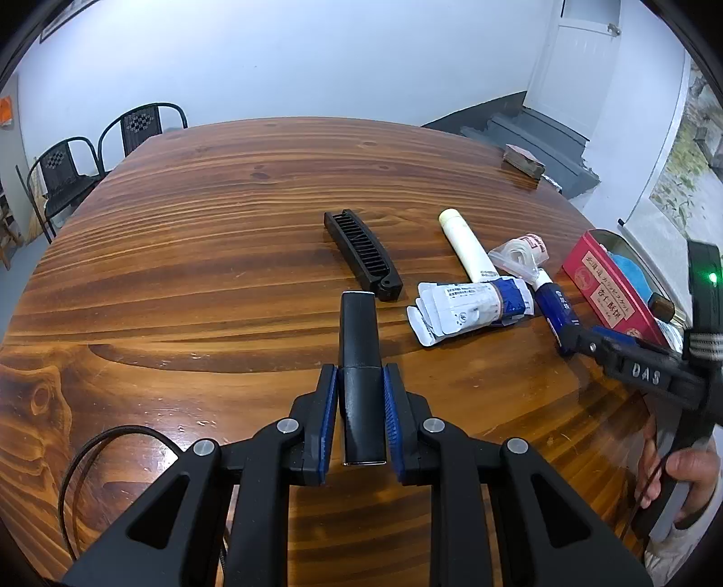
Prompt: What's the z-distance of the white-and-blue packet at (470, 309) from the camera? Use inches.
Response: Depth: 6.6 in.

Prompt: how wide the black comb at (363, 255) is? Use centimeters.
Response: Just about 3.1 cm.

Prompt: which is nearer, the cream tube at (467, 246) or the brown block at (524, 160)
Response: It's the cream tube.

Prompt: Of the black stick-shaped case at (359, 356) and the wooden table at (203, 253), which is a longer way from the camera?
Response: That's the wooden table.

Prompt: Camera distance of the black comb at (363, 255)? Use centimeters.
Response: The depth is 20.7 cm.

